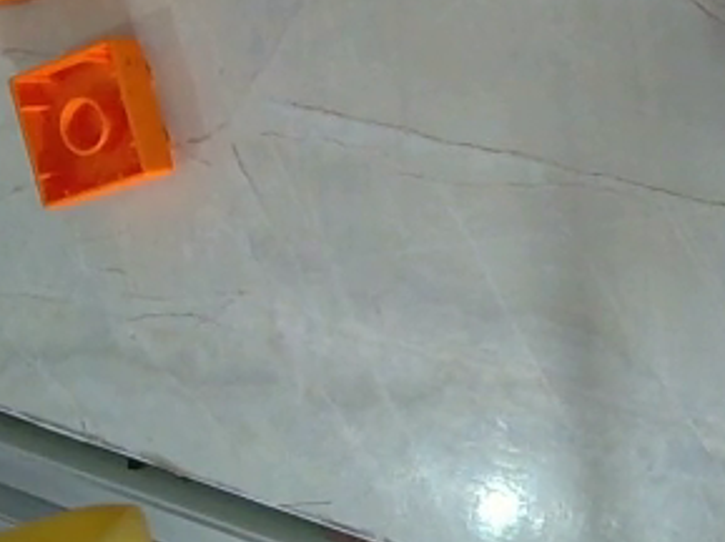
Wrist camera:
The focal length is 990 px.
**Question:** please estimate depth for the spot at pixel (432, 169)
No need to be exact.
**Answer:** 21 cm.

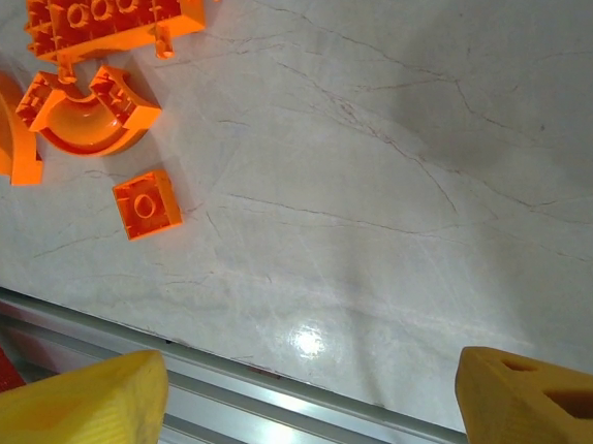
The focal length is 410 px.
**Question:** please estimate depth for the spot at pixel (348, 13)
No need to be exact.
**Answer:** 18 cm.

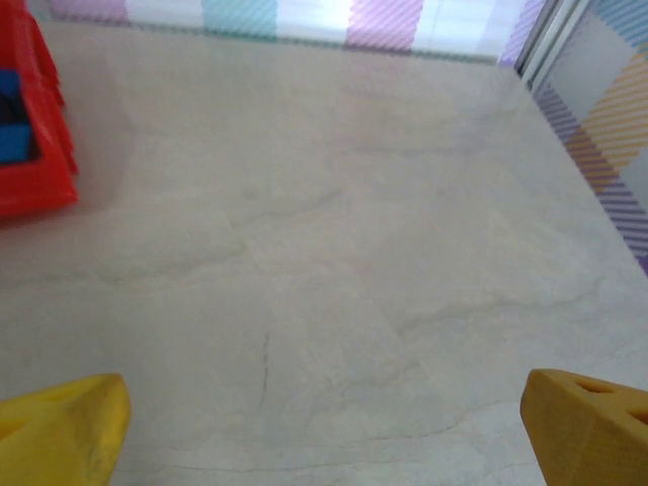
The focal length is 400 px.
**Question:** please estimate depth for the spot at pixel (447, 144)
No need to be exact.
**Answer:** 39 cm.

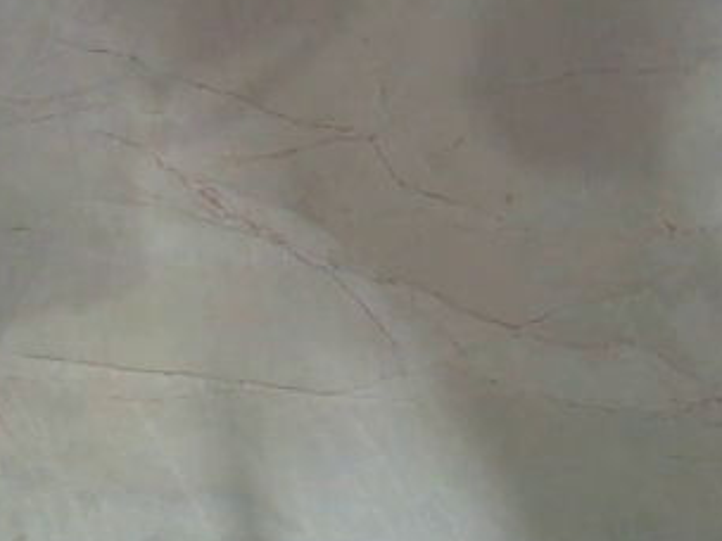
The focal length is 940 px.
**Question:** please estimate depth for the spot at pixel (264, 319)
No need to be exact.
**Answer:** 26 cm.

